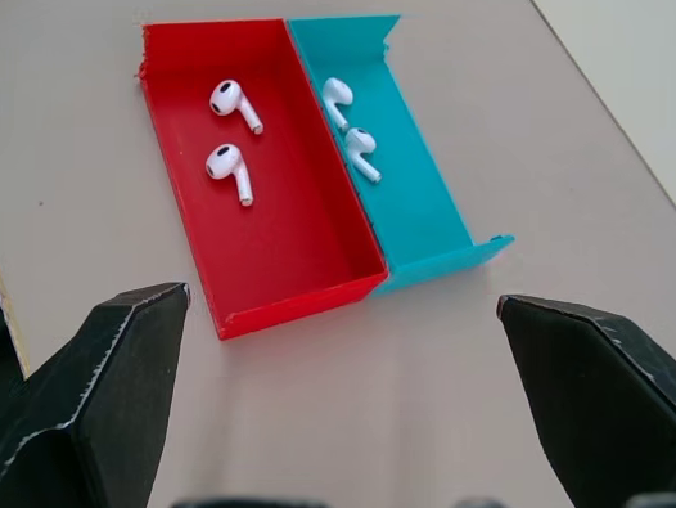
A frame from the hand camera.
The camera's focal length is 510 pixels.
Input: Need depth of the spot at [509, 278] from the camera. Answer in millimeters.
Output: 287 mm
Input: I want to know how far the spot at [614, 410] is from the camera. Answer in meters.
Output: 0.070 m
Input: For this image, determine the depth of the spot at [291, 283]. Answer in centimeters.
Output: 24.2 cm
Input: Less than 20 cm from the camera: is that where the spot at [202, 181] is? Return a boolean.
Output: false
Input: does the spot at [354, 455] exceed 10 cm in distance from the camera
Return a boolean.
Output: true
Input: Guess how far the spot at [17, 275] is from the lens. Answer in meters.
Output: 0.201 m
